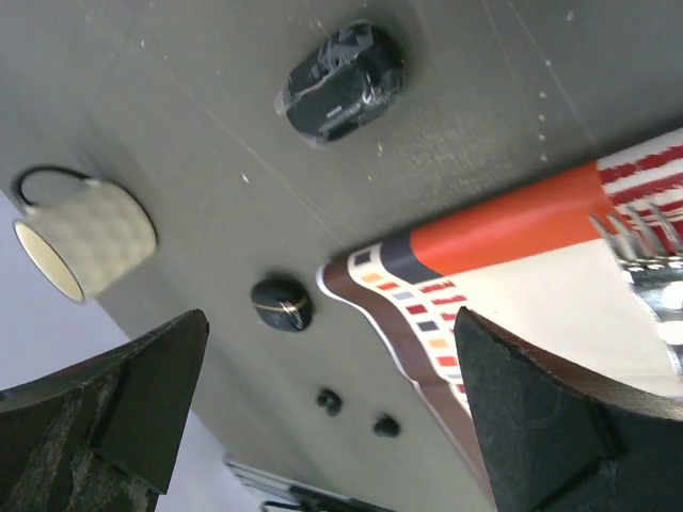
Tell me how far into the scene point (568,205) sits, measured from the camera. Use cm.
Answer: Looks like 16.3 centimetres.
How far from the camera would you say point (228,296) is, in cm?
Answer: 40.5 centimetres from the camera.
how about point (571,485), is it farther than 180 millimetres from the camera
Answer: no
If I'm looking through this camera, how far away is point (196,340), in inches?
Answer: Depth: 5.4 inches.
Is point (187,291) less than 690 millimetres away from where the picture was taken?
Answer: yes
